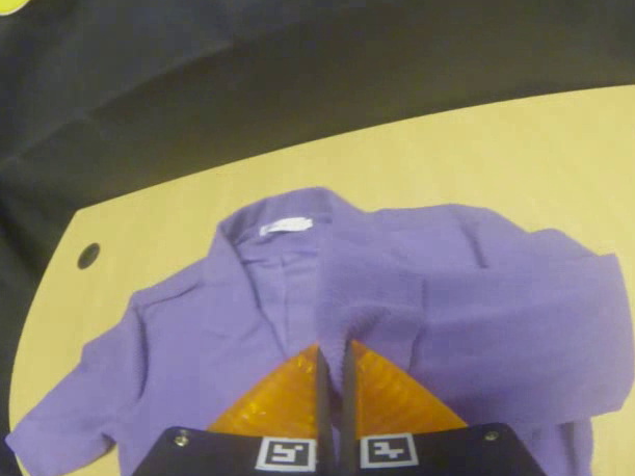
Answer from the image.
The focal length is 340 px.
Query: how about the garment at pixel [395, 314], is it farther than 40 centimeters from the camera
True or false?
Result: False.
Query: how about the black cloth wall at pixel [333, 44], is it farther than 20 centimeters from the camera
True or false?
Result: True.
Query: how about the point at [213, 368], is it farther than 40 centimeters from the camera
True or false?
Result: False.
Query: how about the point at [473, 62], is it farther than 70 centimeters from the camera
True or false?
Result: False.
Query: how about the point at [167, 210], is it farther than 30 centimeters from the camera
True or false?
Result: True.
Query: how about the point at [63, 93], is it farther than 30 centimeters from the camera
True or false?
Result: True.
Query: Between the point at [142, 369] and the point at [362, 46], how much farther out is the latter (centimetres)? Roughly is fine. Digits only.
Result: 7
